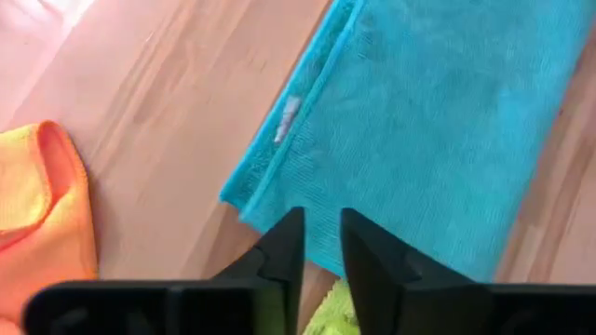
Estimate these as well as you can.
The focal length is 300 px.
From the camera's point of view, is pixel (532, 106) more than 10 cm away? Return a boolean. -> true
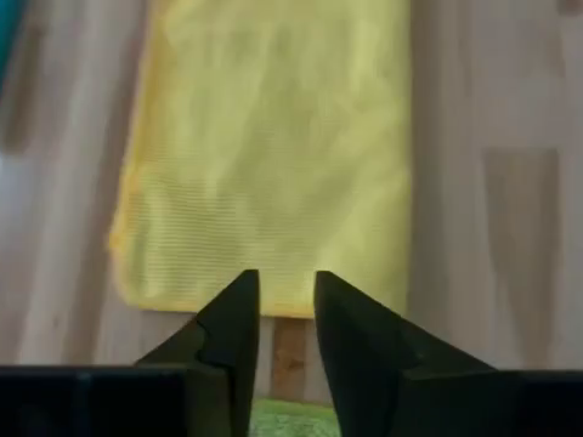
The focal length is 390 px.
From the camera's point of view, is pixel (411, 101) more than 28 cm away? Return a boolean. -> false
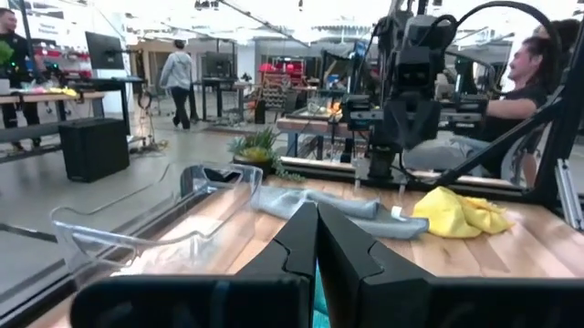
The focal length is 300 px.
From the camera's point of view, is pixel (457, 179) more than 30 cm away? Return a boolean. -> true
